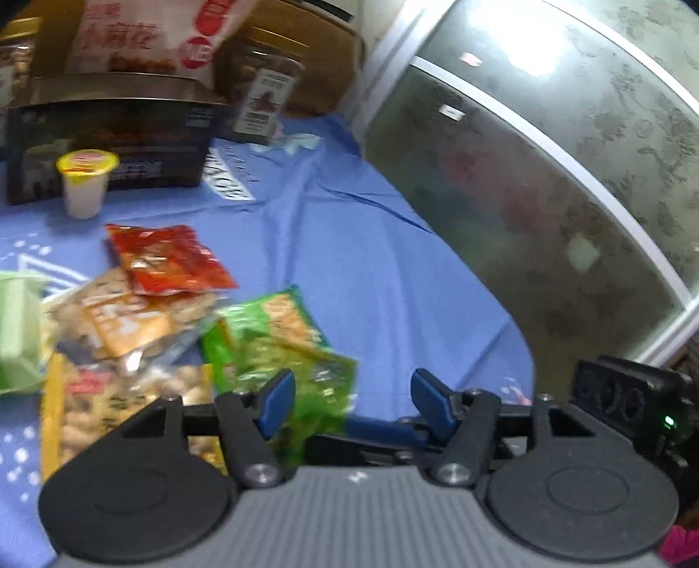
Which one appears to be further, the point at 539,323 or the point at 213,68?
the point at 539,323

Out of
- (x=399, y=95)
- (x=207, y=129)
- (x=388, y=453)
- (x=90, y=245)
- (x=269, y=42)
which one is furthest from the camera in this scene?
(x=399, y=95)

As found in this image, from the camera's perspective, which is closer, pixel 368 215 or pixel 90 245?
pixel 90 245

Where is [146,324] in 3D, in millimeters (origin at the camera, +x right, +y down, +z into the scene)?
(-99, 11, 129)

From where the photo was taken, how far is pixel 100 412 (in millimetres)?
97

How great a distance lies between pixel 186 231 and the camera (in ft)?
0.703

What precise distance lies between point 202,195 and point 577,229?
52.9 centimetres

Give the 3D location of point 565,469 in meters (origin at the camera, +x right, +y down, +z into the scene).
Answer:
(0.044, 0.036, 0.051)

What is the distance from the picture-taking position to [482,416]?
0.082m

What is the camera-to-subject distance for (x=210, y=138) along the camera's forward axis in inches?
9.68

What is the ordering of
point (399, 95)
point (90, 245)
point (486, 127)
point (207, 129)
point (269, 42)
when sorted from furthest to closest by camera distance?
point (399, 95), point (486, 127), point (269, 42), point (207, 129), point (90, 245)

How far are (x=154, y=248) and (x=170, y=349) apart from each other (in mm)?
76

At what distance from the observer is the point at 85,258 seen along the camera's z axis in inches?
6.08

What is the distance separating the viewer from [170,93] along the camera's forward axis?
0.667 feet

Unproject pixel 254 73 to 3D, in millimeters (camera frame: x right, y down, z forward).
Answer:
(-132, -290, 326)

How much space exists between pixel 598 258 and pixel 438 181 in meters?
0.316

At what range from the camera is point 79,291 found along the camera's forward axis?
0.129 m

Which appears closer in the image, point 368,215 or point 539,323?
point 368,215

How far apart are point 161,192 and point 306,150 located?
0.257 m

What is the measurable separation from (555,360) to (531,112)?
1.429 ft

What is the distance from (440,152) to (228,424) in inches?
22.88

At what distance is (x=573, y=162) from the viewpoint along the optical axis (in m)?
0.404

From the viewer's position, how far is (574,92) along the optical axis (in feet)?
1.190
